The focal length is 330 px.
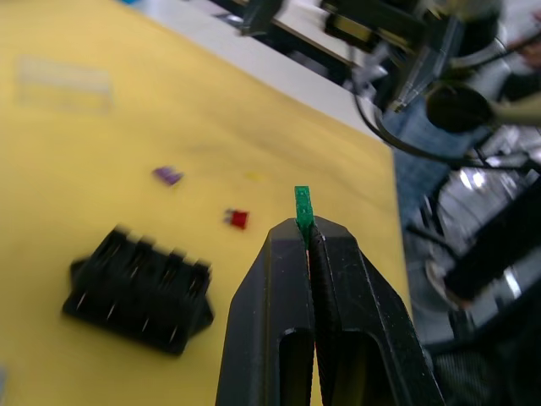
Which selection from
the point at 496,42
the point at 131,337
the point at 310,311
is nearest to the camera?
the point at 310,311

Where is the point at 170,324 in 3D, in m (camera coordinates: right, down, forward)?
(-0.051, 0.064, 0.168)

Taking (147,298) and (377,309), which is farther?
(147,298)

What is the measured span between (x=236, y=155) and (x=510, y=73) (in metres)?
0.262

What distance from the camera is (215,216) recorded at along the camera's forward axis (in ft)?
0.863

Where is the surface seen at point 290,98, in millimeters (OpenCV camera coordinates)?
(31, -156, 514)

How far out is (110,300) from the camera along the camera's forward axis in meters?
0.164

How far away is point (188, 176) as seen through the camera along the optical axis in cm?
28.4

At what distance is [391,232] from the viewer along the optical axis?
355 mm

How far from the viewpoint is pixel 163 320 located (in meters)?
0.168

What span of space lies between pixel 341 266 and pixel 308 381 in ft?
0.076

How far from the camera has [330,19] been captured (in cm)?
20.0

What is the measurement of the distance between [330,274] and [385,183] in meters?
0.391

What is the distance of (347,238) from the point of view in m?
0.078

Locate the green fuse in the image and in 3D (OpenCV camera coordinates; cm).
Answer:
(303, 207), at (1.0, 0.2, 9.9)

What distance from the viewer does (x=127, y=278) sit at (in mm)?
165

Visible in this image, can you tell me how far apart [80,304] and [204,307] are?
0.204 feet

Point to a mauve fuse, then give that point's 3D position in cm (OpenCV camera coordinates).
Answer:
[167, 176], at (-8.3, -1.9, 27.0)

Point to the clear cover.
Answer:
(64, 83)

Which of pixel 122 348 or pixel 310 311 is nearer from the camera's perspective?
pixel 310 311
